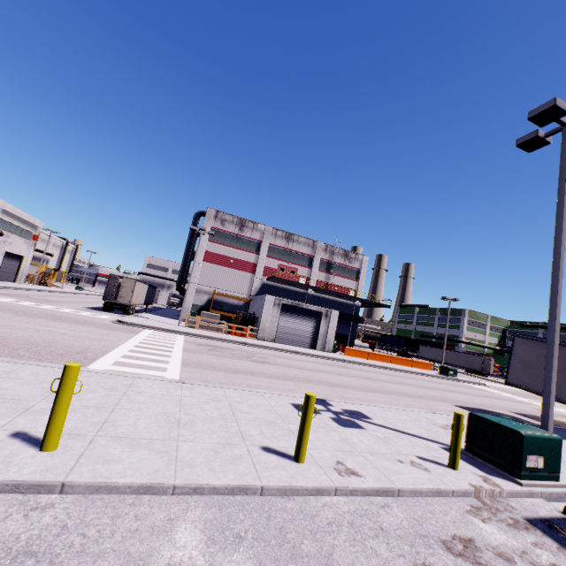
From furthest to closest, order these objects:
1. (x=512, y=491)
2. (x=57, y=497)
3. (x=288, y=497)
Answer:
1. (x=512, y=491)
2. (x=288, y=497)
3. (x=57, y=497)

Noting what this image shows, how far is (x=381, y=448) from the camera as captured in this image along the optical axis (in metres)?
6.56

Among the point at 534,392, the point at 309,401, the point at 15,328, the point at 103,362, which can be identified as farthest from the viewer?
the point at 534,392

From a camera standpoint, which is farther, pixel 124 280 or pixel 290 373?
pixel 124 280

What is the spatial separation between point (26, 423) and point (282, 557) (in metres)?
4.45

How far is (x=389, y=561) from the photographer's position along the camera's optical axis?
3.42 metres

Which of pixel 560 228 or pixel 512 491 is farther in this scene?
pixel 560 228

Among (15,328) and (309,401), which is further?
(15,328)

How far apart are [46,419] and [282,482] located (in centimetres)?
411

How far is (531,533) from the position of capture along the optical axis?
182 inches

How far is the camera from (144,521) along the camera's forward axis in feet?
10.7

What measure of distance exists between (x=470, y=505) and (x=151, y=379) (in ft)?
26.2

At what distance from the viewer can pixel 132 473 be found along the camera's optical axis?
3850 millimetres

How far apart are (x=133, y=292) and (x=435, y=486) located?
31.2 meters

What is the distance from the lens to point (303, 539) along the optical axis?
3.50 m

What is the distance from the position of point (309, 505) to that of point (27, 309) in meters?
23.6

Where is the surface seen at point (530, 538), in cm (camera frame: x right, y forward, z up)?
(392, 448, -404)

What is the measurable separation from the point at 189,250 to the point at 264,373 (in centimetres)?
3097

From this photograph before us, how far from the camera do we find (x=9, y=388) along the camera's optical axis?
573 centimetres

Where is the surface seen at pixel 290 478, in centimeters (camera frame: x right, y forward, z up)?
(12, 454, -313)

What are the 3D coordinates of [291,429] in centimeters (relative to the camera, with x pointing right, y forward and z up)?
(20, 663, -343)

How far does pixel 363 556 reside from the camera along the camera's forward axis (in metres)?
3.41

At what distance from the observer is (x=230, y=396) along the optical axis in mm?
8203
